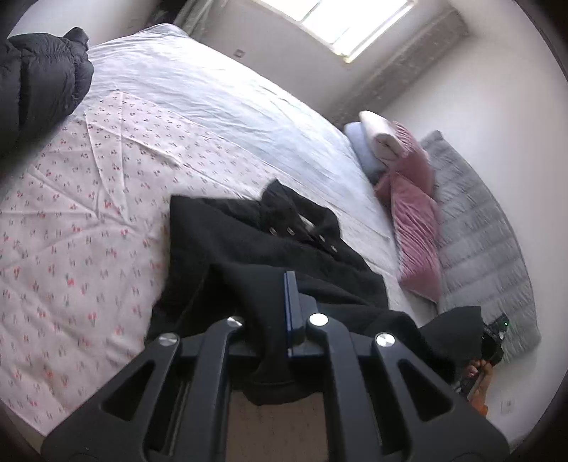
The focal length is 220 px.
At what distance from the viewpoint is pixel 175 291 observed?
0.26 metres

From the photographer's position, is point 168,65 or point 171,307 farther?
point 168,65

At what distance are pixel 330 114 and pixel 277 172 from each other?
2.08m

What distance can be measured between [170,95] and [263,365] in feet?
2.36

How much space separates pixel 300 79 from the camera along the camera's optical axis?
6.309 feet

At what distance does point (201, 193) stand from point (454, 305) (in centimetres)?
120.5

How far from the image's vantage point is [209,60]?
0.85m

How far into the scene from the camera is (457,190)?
1008 mm

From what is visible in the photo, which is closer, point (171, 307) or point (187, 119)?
point (171, 307)

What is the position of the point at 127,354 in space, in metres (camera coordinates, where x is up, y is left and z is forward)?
(-0.162, 0.191, 0.196)

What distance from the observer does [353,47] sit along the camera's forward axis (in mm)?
1685

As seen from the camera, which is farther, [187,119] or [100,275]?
[187,119]

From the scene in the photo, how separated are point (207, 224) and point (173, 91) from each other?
1.731ft

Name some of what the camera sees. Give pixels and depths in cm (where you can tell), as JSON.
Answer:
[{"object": "dark puffer jacket", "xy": [38, 82]}, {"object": "bed", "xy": [231, 106], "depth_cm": 69.8}, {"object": "plain pale sheet", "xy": [212, 92], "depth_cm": 67.6}, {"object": "black coat", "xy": [248, 248], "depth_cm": 34.5}, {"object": "flowered sheet", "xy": [71, 231]}]

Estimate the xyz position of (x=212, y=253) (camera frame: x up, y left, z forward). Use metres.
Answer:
(-0.035, 0.090, 0.296)

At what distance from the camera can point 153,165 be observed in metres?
0.36

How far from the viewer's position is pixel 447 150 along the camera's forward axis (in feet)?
3.80

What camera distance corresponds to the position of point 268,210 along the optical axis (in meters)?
0.45
